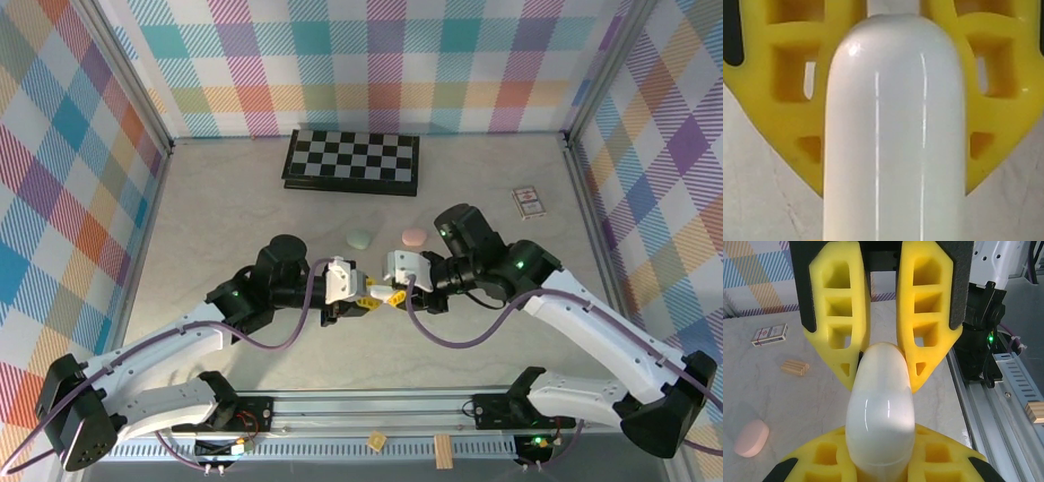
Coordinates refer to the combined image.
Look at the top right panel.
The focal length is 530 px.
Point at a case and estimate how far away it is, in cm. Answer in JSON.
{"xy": [895, 186], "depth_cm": 7.1}
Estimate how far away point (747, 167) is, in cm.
33.3
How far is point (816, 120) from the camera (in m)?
0.097
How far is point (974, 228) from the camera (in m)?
0.331
